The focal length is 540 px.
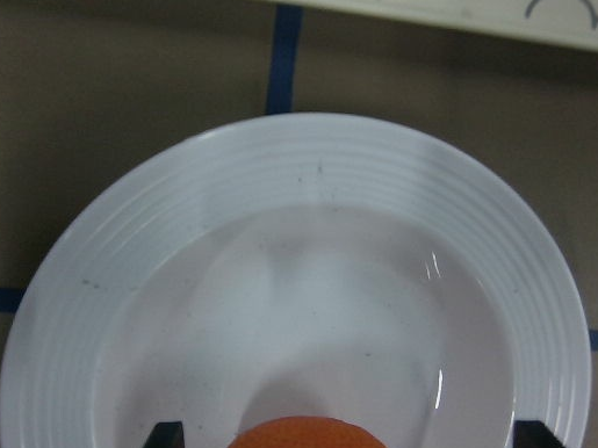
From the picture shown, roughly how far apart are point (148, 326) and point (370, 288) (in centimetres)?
10.3

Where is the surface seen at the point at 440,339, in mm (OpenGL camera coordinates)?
(69, -57, -261)

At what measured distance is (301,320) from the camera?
0.836 feet

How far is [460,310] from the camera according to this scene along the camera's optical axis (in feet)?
0.848

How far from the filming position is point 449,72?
254mm

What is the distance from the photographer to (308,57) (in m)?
0.249

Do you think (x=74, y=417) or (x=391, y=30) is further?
(x=391, y=30)

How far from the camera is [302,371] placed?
256mm

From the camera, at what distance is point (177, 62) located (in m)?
0.249

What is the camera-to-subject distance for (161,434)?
0.136m

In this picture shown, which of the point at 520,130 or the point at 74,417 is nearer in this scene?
the point at 74,417

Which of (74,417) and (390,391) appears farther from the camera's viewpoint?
(390,391)

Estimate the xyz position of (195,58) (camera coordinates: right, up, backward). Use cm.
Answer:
(-4.7, 7.6, -24.9)

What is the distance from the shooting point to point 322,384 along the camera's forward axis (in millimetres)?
257

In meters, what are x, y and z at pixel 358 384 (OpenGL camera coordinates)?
(0.029, -0.078, -0.258)

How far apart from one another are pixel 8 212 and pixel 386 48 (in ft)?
0.629

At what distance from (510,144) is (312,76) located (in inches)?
4.07

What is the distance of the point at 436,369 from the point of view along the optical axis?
0.860 feet

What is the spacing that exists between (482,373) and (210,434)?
135 millimetres

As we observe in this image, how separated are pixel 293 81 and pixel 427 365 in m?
0.151

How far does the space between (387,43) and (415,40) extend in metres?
0.013
